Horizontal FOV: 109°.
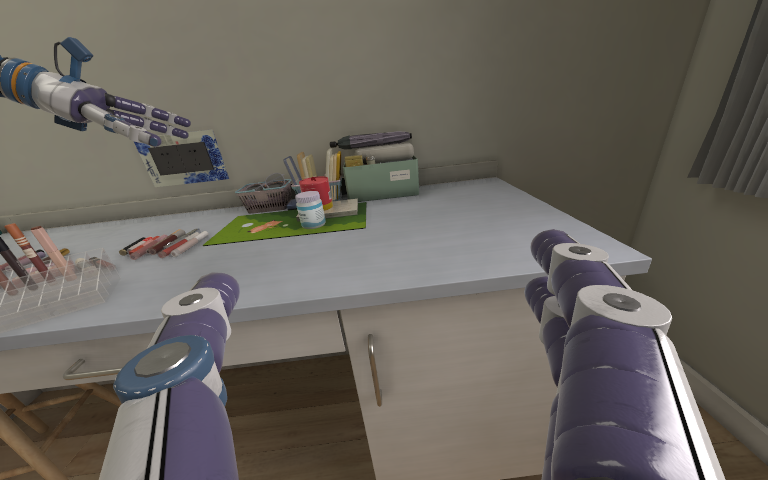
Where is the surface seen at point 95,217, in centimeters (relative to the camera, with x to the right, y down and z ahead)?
(-98.0, -7.6, 94.0)

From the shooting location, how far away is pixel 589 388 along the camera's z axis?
47 mm

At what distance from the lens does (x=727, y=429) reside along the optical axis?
2.863 ft

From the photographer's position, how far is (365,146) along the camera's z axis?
0.841 m

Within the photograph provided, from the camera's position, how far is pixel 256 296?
460 millimetres

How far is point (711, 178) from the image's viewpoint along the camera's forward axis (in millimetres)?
782

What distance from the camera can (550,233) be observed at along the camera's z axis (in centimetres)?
11.6

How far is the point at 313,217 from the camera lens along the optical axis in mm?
684

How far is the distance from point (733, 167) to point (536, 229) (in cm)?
63.0

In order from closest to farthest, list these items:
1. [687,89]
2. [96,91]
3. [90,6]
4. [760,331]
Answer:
[96,91] < [90,6] < [760,331] < [687,89]

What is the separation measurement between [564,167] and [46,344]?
53.95 inches

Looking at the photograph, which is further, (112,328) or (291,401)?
(291,401)

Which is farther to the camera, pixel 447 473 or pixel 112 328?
pixel 447 473

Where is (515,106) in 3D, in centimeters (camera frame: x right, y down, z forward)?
(42.3, -43.0, 89.1)

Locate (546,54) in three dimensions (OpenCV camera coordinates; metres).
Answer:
(0.490, -0.559, 0.834)

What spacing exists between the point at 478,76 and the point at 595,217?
0.717 m

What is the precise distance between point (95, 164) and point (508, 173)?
136.9 centimetres

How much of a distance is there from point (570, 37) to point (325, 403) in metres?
1.490

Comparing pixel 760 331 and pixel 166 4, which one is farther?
pixel 760 331

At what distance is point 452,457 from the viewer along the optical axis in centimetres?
69.4

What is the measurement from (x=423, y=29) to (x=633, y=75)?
68.6 centimetres

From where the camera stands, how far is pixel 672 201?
0.969 metres

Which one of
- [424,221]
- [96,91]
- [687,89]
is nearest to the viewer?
[96,91]
